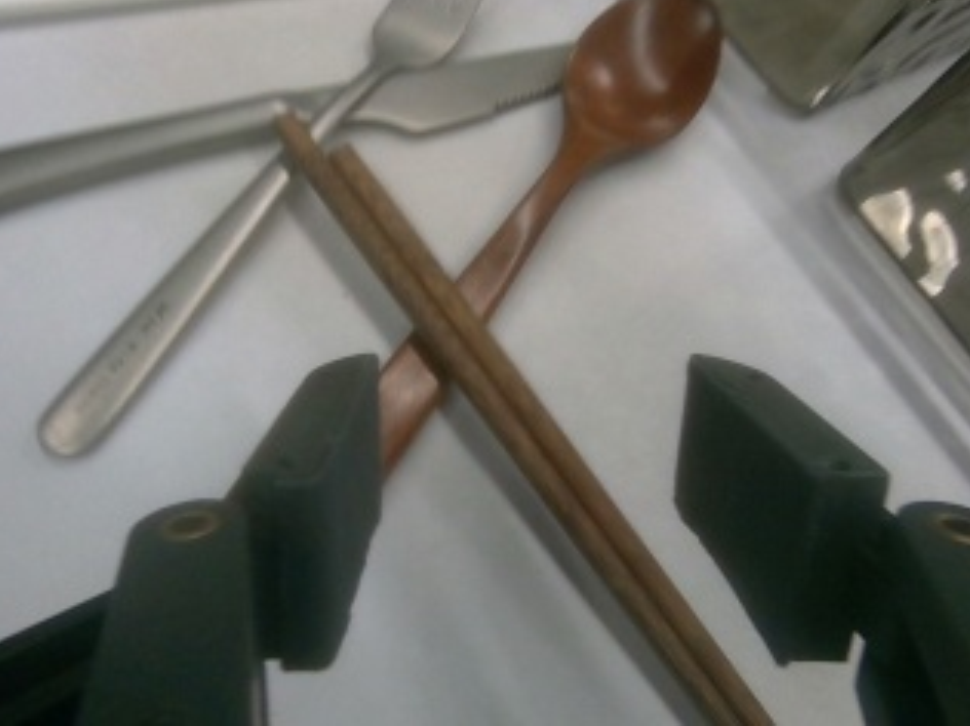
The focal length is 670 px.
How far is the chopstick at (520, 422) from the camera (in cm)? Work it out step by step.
Physical size ≈ 1.2 cm
Opposite edges: (501, 437), (543, 406)
Apparent size = √((543 - 501)² + (437 - 406)²) = 52 px
Depth = focal length · physical size / apparent size = 670 · 1.2 / 52 = 15.5 cm
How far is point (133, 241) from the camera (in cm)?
16.0
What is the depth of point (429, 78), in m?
0.190
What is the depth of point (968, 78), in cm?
16.0
